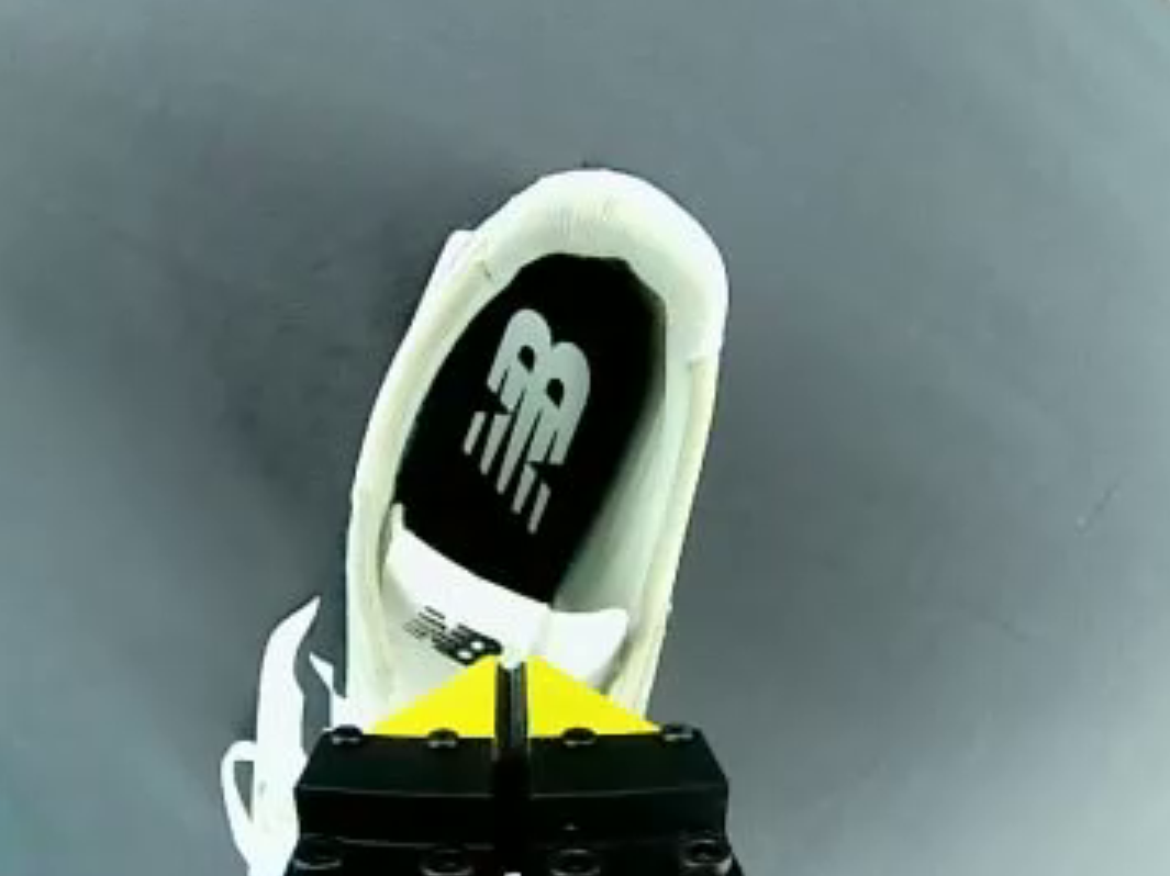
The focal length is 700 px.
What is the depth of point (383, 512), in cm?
14.2
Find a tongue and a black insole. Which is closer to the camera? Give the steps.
Tongue: pixel (449, 610), depth ≈ 12.8 cm
Black insole: pixel (525, 429), depth ≈ 19.5 cm
Depths: 12.8 < 19.5
Answer: tongue
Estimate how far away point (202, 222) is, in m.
0.231
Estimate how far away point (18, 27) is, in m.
0.226
